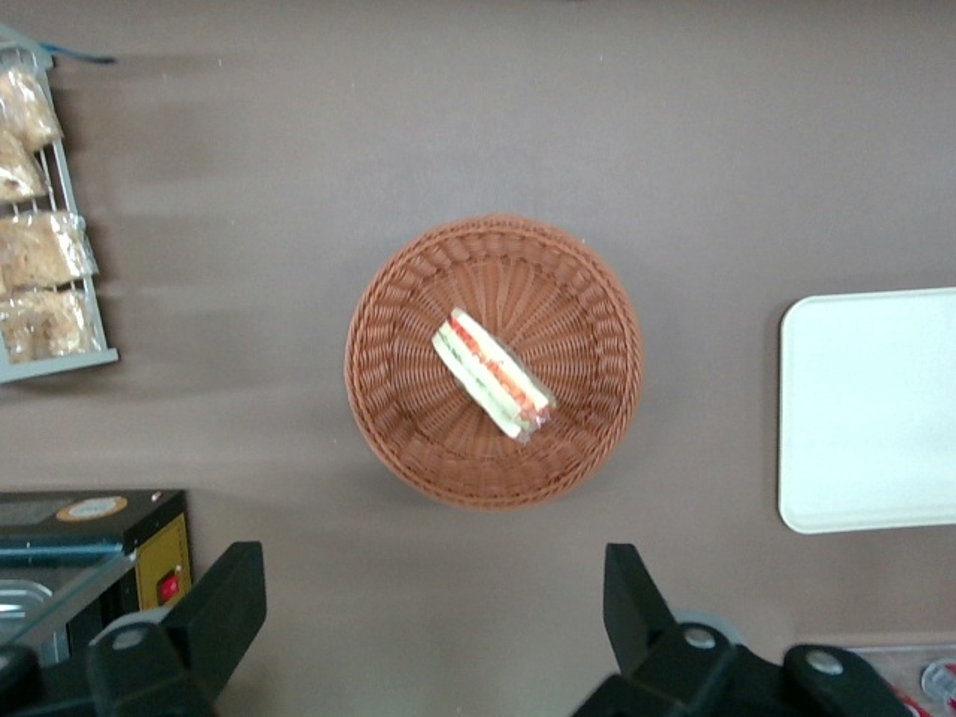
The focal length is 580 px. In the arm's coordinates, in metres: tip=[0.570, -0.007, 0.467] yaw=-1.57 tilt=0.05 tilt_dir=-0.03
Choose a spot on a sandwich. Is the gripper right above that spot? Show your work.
Sandwich: at (493, 372)
Spot straight below the gripper: (466, 375)
Error right in the picture ≈ 0.025 m
Error up in the picture ≈ 0.004 m
Picture right, in the arm's axes = (cos(yaw), sin(yaw)) = (cos(-1.57), sin(-1.57)) = (0.001, -1.000)
Picture up, in the arm's axes = (-sin(yaw), cos(yaw)) = (1.000, 0.001)
Move = error right · picture right + error up · picture up = 0.025 · (0.001, -1.000) + 0.004 · (1.000, 0.001) = (0.004, -0.025) m
New position = tip + move = (0.570, -0.007) + (0.004, -0.025) = (0.574, -0.032) m
Distance to move = √(0.004² + (-0.025)²) = 0.025 m
Lined up (within 0.02 m)? 0.025 ≥ 0.02, so no
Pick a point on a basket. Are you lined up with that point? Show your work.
Basket: at (392, 432)
Spot straight below the gripper: (466, 375)
Error right in the picture ≈ -0.079 m
Error up in the picture ≈ -0.065 m
Picture right, in the arm's axes = (cos(yaw), sin(yaw)) = (cos(-1.57), sin(-1.57)) = (0.001, -1.000)
Picture up, in the arm's axes = (-sin(yaw), cos(yaw)) = (1.000, 0.001)
Move = error right · picture right + error up · picture up = -0.079 · (0.001, -1.000) + (-0.065) · (1.000, 0.001) = (-0.065, 0.079) m
New position = tip + move = (0.570, -0.007) + (-0.065, 0.079) = (0.505, 0.072) m
Distance to move = √((-0.065)² + 0.079²) = 0.102 m
Lined up (within 0.02 m)? 0.102 ≥ 0.02, so no
